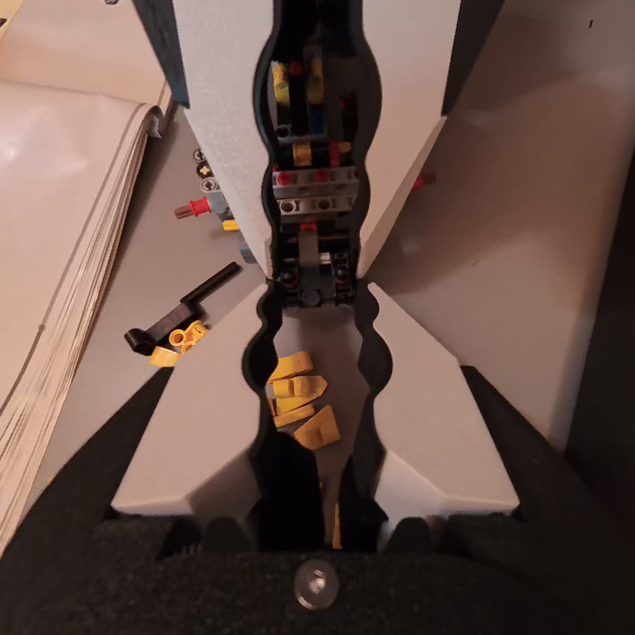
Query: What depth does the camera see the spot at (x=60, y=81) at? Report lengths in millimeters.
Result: 217 mm
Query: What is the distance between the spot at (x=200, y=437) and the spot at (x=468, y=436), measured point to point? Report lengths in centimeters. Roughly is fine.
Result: 6 cm
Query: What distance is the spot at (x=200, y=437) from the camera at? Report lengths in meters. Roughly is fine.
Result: 0.07 m
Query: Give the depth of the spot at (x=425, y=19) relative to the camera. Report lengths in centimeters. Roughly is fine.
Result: 9 cm
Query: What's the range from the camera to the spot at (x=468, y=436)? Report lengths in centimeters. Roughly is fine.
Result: 7 cm
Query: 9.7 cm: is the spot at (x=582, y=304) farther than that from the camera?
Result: yes
